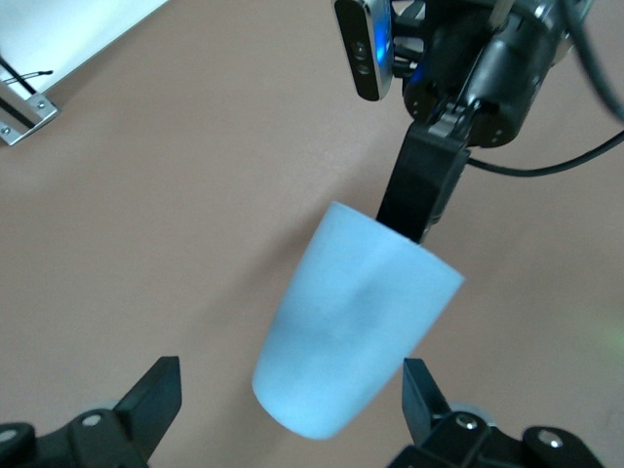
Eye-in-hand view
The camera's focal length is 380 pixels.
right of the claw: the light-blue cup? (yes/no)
yes

